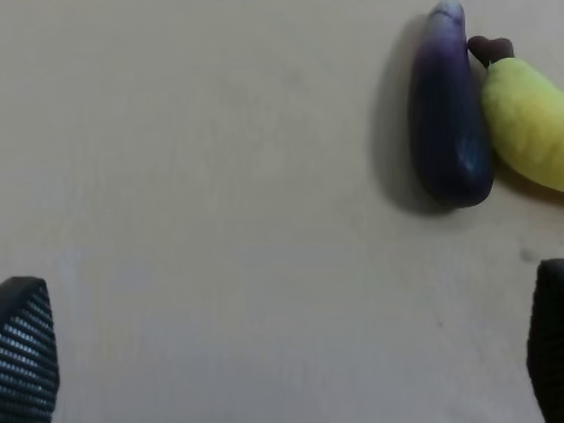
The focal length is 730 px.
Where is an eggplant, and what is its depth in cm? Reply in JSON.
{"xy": [451, 150], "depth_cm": 38.9}
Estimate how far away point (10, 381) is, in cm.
10.2
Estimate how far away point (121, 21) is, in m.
0.49
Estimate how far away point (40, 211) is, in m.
0.41
